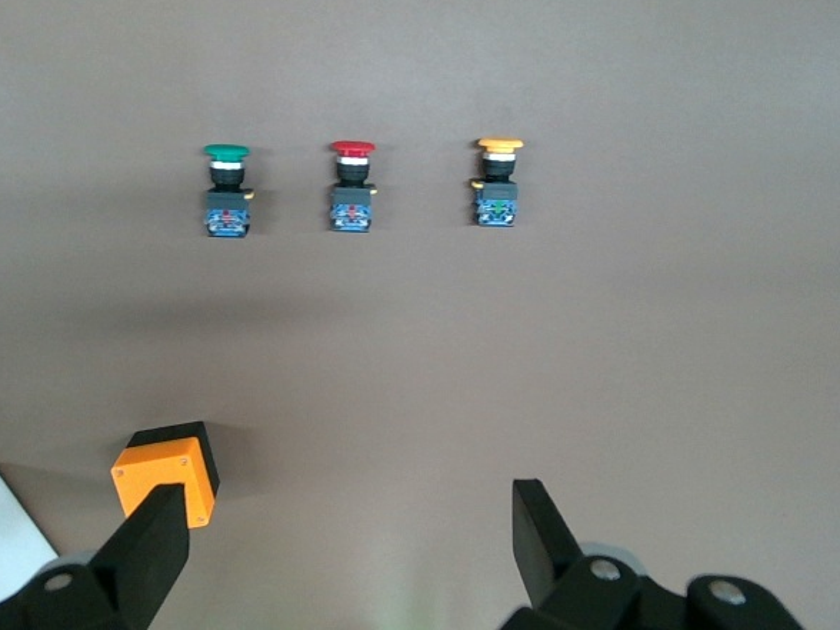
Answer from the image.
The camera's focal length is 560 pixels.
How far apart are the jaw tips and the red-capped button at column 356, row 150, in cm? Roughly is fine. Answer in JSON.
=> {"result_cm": 35}
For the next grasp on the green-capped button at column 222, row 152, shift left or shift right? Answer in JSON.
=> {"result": "left"}
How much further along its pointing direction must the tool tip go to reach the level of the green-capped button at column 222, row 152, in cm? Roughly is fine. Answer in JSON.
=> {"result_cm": 32}
